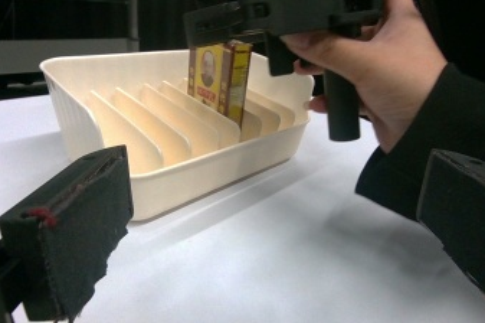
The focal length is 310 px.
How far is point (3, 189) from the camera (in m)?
0.251
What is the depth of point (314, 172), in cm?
34.6
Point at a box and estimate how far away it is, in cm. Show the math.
Pixel: (115, 91)
Edge pixels: (64, 140), (304, 126)
Apparent size = √((304 − 64)² + (140 − 126)²) = 240 px
Real size ≈ 22.5 cm
Distance from the camera = focal length × real size ÷ apparent size = 310 × 22.5 ÷ 240 = 29.1 cm
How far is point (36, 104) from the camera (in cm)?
38.8
